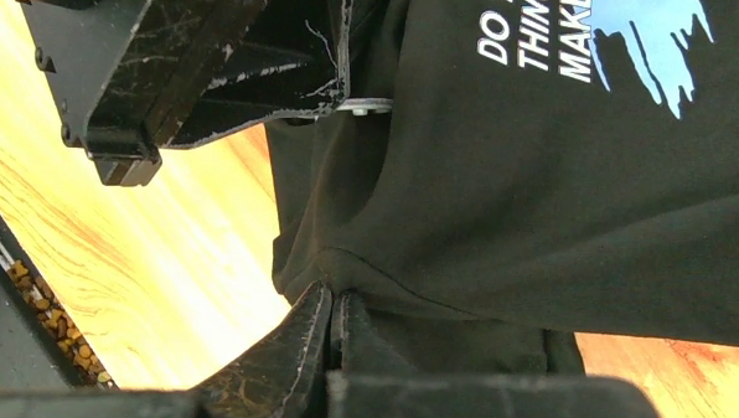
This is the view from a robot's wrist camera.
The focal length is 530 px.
How far do you reckon the point at column 25, row 82 is from the point at column 408, row 230, in centimetres?
=> 24.2 centimeters
What's the camera's distance to the point at column 25, row 82, in centimetres?
=> 28.5 centimeters
So is the point at column 122, row 367 further from the camera than 14 centimeters, would you say? Answer yes or no.
=> yes
What is the depth value of the point at column 408, row 230, in centimetres?
=> 17.2 centimeters
distance camera the point at column 707, row 274
Use centimetres.
=> 17.3 centimeters
From the camera's point of view, is the point at column 114, row 335 more than 40 centimeters away? Answer yes or no.
=> no
